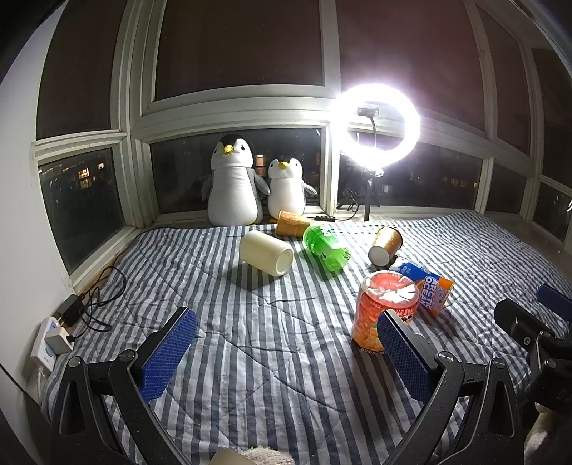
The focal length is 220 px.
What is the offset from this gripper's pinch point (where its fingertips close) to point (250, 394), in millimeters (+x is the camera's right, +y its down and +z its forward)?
(-46, 153, 95)

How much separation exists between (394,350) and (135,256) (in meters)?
0.647

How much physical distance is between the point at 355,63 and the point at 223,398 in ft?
3.180

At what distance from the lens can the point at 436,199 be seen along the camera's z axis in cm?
86.8

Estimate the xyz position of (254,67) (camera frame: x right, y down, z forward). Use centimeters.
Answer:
(-10.8, -59.0, 55.6)

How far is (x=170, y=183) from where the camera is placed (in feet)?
2.474

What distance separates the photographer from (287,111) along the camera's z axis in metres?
0.620

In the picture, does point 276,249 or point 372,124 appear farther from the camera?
point 372,124

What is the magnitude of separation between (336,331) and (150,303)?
0.351 m

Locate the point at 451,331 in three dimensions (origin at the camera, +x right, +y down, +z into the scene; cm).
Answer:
(29.0, 15.4, 28.4)

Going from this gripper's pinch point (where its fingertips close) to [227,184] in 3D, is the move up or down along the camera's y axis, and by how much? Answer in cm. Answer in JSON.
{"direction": "up", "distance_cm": 21.6}

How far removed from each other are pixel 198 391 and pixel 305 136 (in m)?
0.778

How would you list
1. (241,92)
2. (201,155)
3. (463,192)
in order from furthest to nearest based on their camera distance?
(463,192) → (201,155) → (241,92)

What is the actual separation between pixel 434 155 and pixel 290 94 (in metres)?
0.677

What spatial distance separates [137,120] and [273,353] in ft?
2.747

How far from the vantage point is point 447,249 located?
0.537 metres

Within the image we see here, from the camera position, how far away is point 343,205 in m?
0.812

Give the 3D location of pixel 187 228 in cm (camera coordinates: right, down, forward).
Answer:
(-34.0, -5.4, 69.5)

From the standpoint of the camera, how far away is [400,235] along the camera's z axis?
0.494m

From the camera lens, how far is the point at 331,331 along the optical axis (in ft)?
1.057

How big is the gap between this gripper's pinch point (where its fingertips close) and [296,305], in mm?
258

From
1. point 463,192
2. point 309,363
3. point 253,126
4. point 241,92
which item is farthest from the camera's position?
point 463,192

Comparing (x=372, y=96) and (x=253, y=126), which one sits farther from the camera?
(x=253, y=126)

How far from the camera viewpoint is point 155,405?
189mm

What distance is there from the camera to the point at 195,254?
532 mm

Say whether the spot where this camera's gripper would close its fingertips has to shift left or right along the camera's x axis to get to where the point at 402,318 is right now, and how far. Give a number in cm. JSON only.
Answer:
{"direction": "right", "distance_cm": 14.1}
